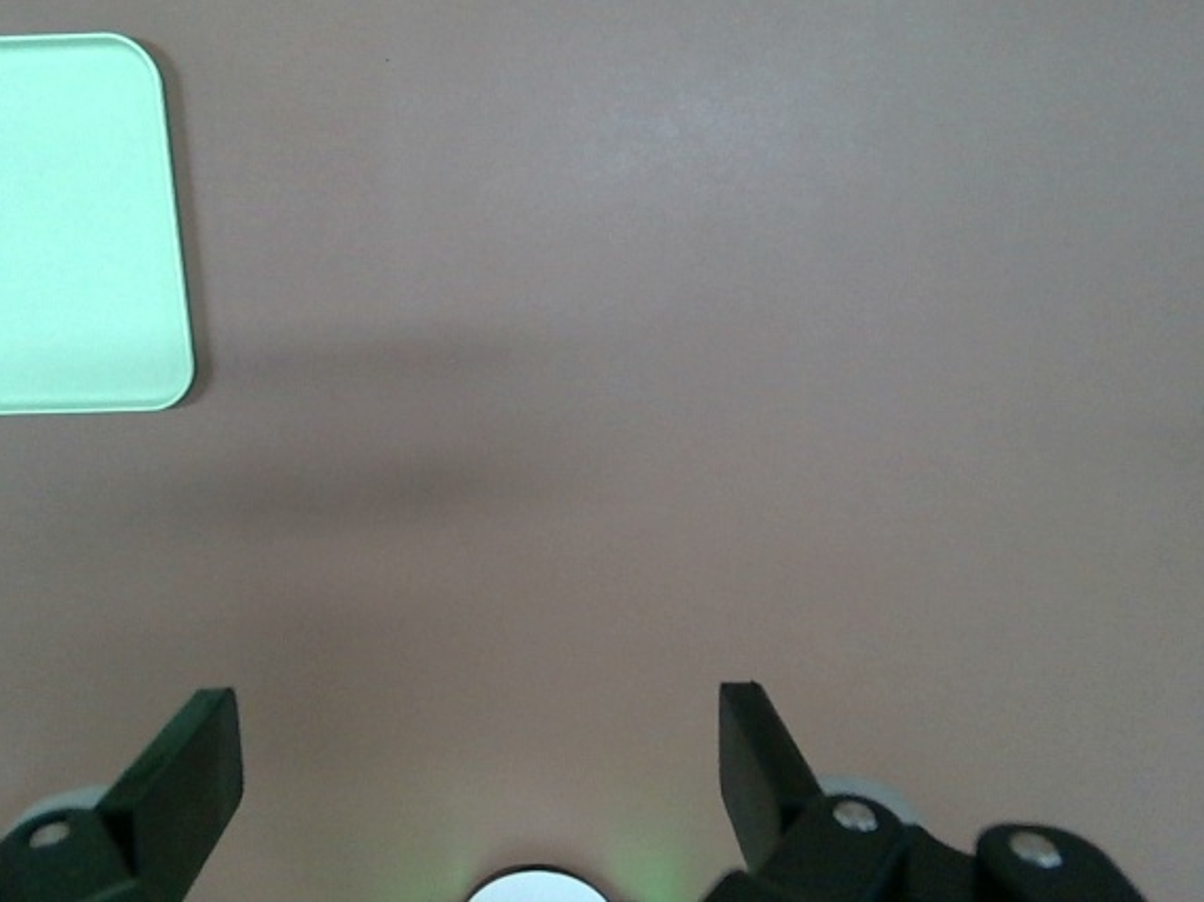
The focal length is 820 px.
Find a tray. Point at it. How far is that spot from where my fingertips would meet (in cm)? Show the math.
Where the fingertips would meet: pixel (480, 696), depth ~ 16.4 cm
Tray: pixel (20, 289), depth ~ 59.7 cm
Ahead = object depth - fingertip depth = 59.7 - 16.4 = 43.3 cm
Right of the fingertips ~ -36.9 cm
Down from the fingertips ~ -14.1 cm
Total distance = sqrt(ahead**2 + right**2 + down**2) = sqrt(43.3**2 + (-36.9)**2 + (-14.1)**2) = 58.6 cm
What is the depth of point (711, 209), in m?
0.579
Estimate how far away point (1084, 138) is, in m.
0.563
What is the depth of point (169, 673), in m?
0.665
